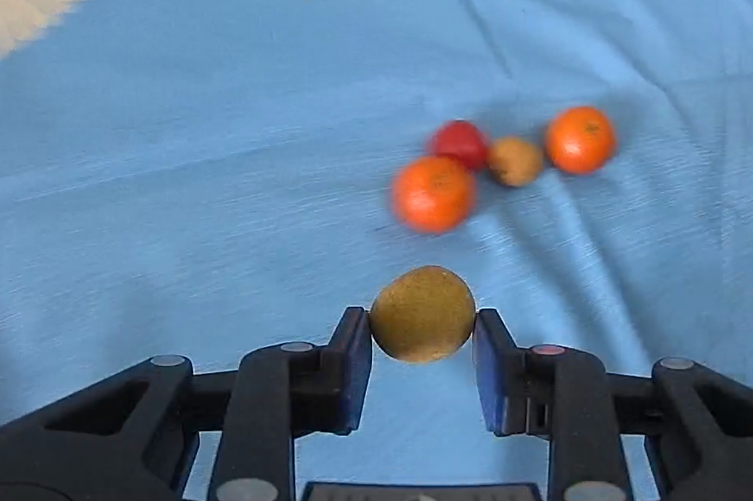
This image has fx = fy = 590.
If the photo were read like a map with north at the top, which of the smaller orange at 580,141 or the small yellow-brown fruit at 425,314 would be further north?
=> The smaller orange
Splitting the image down the middle, would the right piece hold more or less of the smaller orange at 580,141 than the left piece?
=> More
If tape were laid horizontally from the left edge of the picture, which would it reach only using more tape, the small yellow-brown fruit at 425,314 or the smaller orange at 580,141?
=> The smaller orange
With scissors working up from the picture's bottom, which of the smaller orange at 580,141 or the small yellow-brown fruit at 425,314 do they reach first?
=> The small yellow-brown fruit
